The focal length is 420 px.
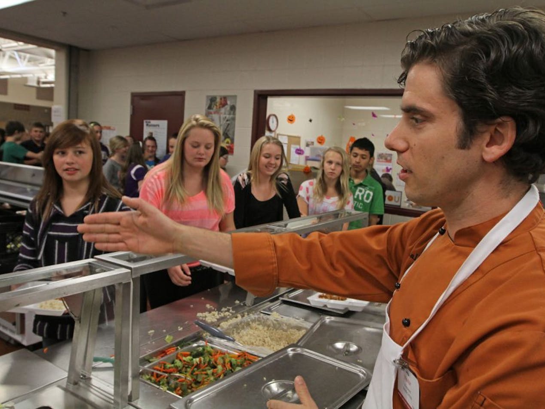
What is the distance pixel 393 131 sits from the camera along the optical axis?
96cm

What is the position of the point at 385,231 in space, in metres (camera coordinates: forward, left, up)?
(1.29, -0.35, -0.09)

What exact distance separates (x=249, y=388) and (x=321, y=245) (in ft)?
1.62

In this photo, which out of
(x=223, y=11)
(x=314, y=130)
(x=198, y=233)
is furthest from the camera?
(x=314, y=130)

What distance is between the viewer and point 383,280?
1271 millimetres

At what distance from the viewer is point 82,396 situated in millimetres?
1231

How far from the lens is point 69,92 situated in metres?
7.54

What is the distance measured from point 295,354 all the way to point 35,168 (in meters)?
3.26

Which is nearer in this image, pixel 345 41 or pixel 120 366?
pixel 120 366

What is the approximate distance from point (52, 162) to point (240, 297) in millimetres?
1154

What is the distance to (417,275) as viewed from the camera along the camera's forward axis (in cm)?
100

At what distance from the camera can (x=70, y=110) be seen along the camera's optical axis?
758 cm

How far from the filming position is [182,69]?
254 inches

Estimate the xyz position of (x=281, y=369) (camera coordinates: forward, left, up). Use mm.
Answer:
(1413, -30, -557)

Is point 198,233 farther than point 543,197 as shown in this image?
No

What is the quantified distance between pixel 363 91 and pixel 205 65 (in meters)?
2.56

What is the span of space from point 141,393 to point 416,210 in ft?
14.4

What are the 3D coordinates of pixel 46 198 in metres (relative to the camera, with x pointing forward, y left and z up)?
(2.08, 1.11, 0.03)

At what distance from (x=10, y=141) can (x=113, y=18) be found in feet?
8.02

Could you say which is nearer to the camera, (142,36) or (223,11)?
(223,11)

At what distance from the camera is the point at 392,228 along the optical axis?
4.22 ft

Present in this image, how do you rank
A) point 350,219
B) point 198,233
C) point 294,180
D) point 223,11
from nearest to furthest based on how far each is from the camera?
point 198,233
point 350,219
point 223,11
point 294,180

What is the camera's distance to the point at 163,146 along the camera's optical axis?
7.01 meters
